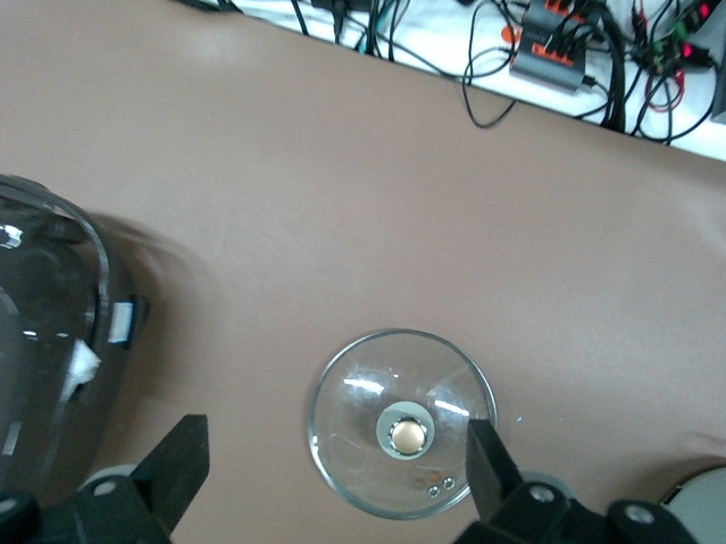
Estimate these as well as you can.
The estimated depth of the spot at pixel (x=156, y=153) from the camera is 58.8 centimetres.
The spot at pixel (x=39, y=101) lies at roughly 58.9 centimetres from the camera.
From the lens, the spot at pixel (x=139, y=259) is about 57.8 centimetres away.
